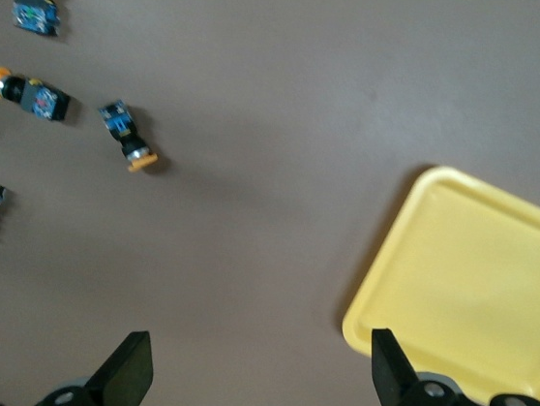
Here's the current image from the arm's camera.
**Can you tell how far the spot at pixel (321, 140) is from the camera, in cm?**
46 cm.

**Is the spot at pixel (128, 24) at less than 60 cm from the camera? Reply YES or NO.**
YES.

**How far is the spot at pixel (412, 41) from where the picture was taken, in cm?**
42 cm.

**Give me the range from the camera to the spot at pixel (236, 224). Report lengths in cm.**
49 cm.

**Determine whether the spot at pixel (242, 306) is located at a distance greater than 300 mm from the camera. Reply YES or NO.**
YES.

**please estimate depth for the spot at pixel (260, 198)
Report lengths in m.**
0.48 m.

